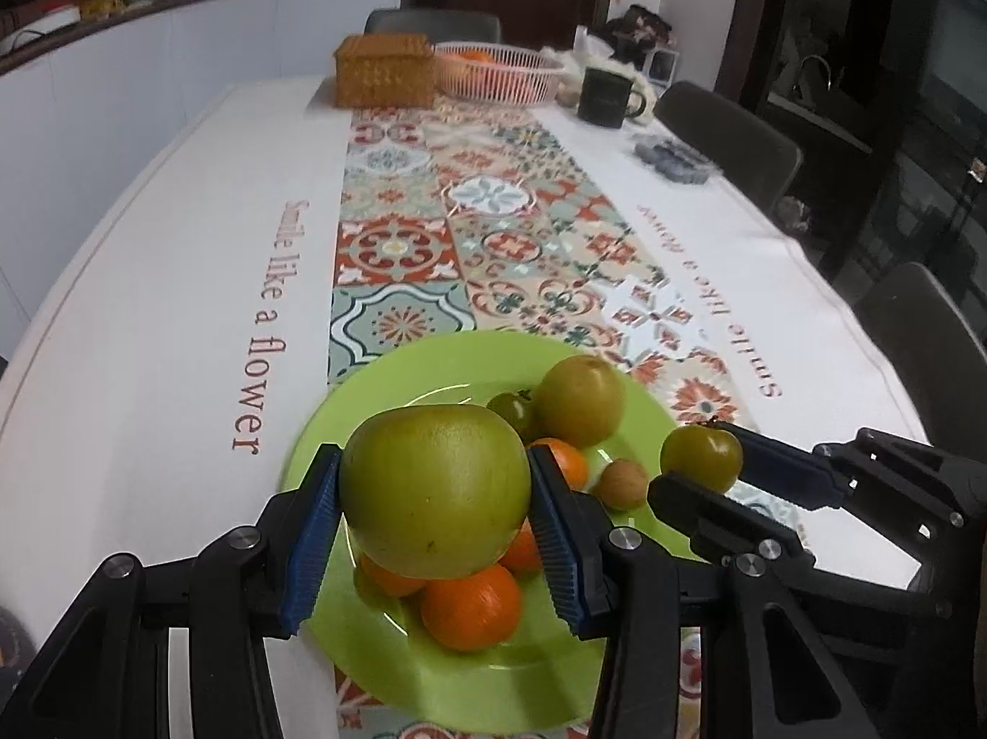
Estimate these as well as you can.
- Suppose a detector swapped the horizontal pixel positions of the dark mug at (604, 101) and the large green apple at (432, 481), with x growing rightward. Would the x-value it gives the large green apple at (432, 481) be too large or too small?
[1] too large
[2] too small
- 1
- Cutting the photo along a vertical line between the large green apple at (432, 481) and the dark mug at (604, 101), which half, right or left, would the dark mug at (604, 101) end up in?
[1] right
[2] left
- 1
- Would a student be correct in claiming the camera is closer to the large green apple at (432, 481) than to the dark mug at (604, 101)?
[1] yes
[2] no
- 1
